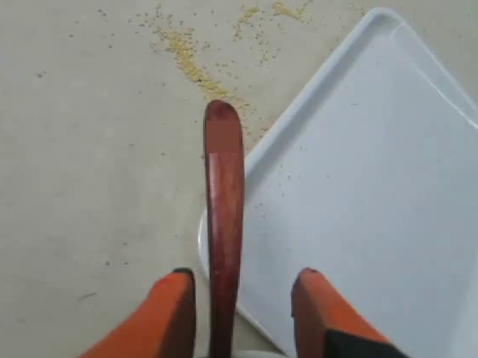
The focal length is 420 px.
How far apart are the fingertips and the wooden spoon at (223,310)? Measure in centimeters.

I estimate 1.9 centimetres.

